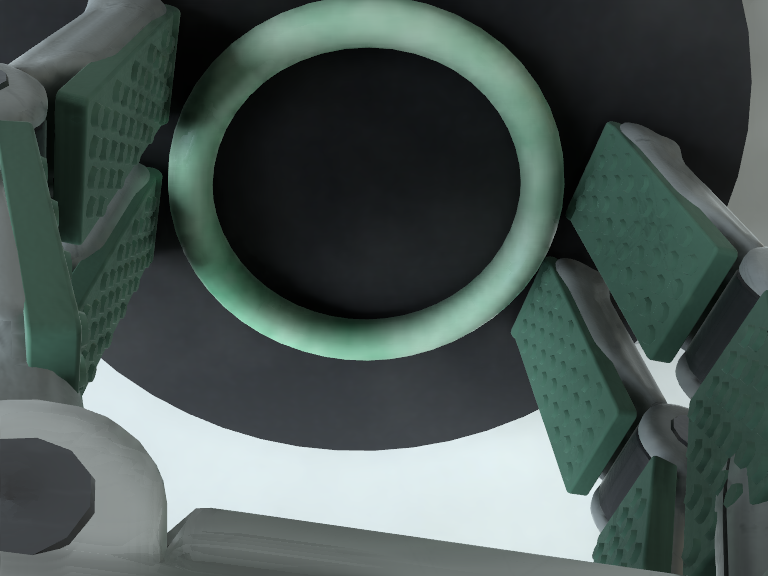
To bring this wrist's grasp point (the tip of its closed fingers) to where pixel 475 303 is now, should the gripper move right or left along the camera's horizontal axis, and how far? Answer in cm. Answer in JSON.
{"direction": "right", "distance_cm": 2.1}

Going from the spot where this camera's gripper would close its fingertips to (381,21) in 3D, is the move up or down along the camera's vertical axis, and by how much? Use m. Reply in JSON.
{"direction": "up", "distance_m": 0.031}

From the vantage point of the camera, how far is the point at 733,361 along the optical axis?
8.8 centimetres

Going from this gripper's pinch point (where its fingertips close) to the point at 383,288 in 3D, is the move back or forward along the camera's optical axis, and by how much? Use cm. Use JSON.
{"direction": "forward", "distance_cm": 2.5}

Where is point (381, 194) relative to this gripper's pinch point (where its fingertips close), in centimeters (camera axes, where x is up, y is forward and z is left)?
(0.7, 1.3, -0.2)

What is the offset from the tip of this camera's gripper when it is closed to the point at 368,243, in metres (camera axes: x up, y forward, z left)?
(-0.002, 0.019, 0.001)

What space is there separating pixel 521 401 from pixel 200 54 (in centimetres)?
10.6

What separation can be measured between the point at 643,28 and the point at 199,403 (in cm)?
12.3

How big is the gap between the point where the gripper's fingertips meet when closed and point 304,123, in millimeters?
23

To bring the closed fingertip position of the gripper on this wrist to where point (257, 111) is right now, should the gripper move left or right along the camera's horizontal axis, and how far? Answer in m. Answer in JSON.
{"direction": "left", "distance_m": 0.021}

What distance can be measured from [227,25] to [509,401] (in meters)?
0.105

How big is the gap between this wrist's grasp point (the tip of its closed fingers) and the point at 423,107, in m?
0.024

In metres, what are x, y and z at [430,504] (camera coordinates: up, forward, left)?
(-0.073, 0.242, -0.016)

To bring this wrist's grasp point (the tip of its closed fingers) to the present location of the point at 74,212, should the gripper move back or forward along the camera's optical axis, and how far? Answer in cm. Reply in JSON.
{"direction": "back", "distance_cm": 4.0}

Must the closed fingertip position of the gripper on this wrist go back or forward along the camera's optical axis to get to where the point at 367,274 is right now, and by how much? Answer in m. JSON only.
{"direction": "forward", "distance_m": 0.023}

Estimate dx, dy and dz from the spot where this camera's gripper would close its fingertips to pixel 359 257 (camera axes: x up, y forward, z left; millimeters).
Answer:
(-5, 21, 3)

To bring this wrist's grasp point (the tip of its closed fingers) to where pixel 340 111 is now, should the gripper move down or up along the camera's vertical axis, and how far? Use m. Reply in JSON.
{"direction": "up", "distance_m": 0.021}

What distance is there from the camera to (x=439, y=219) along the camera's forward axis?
5.71 inches

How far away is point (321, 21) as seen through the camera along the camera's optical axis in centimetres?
11.3

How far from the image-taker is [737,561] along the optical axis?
61 mm
